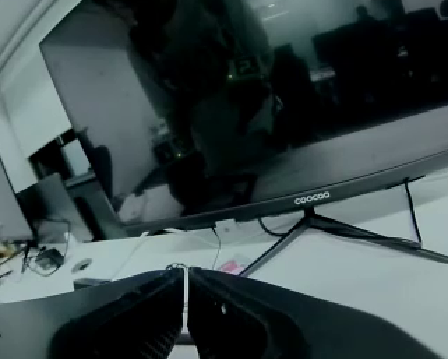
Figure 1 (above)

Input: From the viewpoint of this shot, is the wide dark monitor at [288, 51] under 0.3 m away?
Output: Yes.
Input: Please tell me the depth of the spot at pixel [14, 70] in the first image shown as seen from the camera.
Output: 0.685 m.
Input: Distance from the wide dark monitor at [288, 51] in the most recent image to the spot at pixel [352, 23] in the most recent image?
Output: 0.076 m.
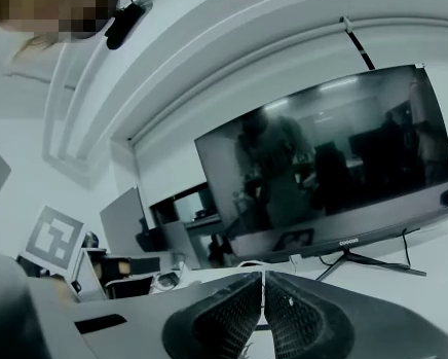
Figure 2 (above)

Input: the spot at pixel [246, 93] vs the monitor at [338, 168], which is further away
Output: The spot at pixel [246, 93].
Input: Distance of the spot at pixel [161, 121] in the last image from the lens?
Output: 1.160 m.
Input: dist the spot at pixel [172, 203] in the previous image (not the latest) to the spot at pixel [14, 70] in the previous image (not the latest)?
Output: 1.234 m.
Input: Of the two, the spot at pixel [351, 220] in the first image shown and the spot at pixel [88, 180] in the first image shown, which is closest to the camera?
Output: The spot at pixel [351, 220] in the first image shown.
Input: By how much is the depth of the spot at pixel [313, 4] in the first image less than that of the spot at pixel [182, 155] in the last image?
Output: 0.879 m.
